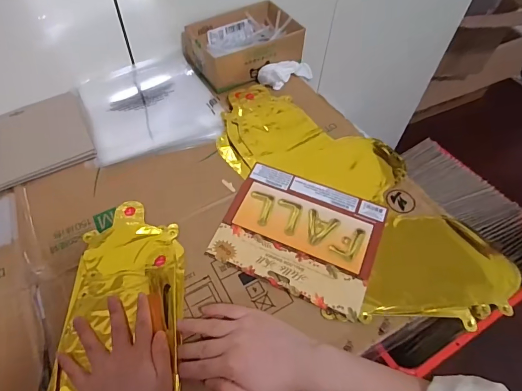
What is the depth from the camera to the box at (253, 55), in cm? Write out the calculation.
Edges: (189, 63), (300, 24)
Actual size parallel to the image plane ≈ 21.6 cm
Apparent size = √((300 − 189)² + (63 − 24)²) = 118 px
Focal length ≈ 360 px
Depth = focal length × actual size / apparent size = 360 × 21.6 / 118 = 65.9 cm
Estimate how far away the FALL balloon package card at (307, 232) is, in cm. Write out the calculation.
Edges: (227, 211), (372, 267)
Actual size parallel to the image plane ≈ 20.0 cm
Apparent size = √((372 − 227)² + (267 − 211)²) = 155 px
Depth = focal length × actual size / apparent size = 360 × 20.0 / 155 = 46.5 cm
